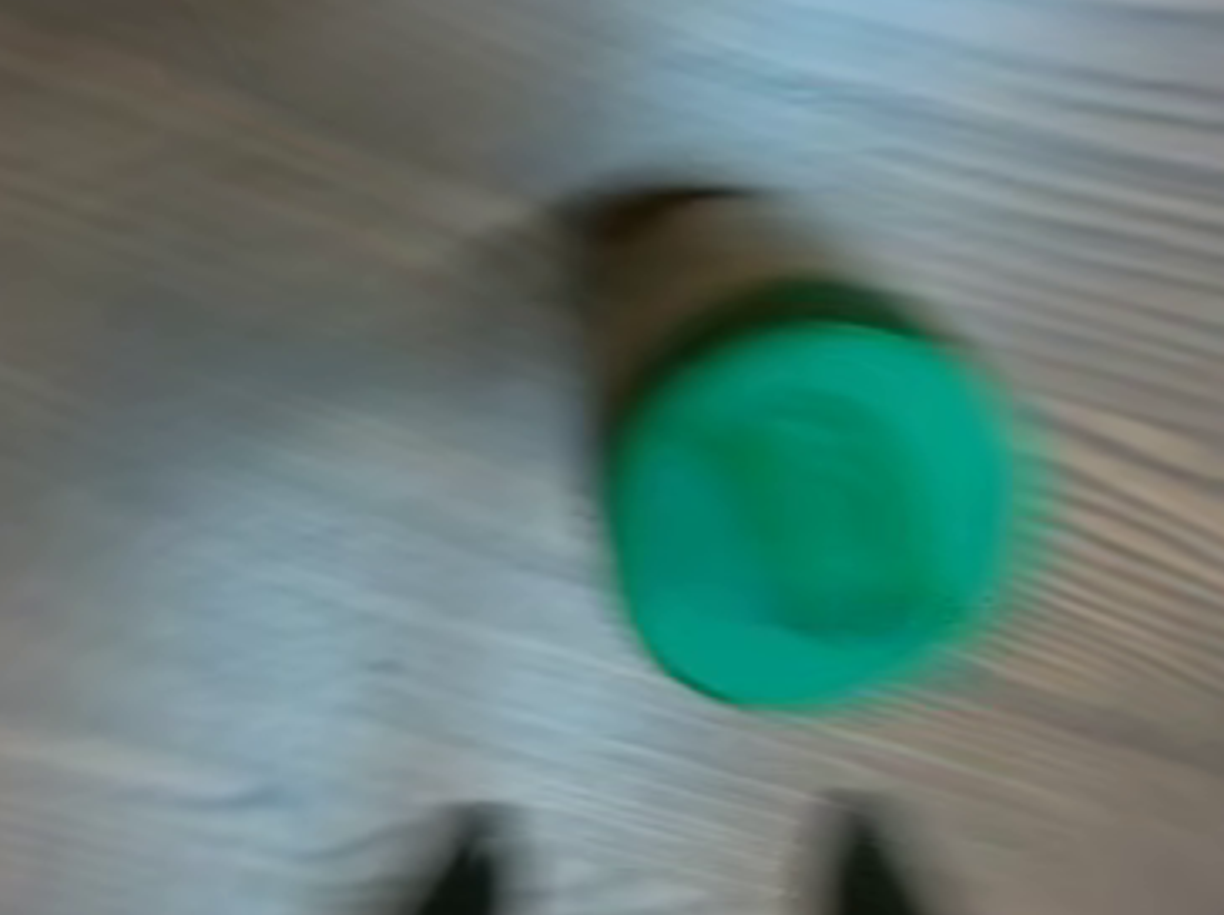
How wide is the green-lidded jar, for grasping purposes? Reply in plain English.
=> From the image, the width of the green-lidded jar is estimated at 0.056 m.
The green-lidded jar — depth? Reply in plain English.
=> In camera coordinates, the green-lidded jar has a depth of 0.149 m.
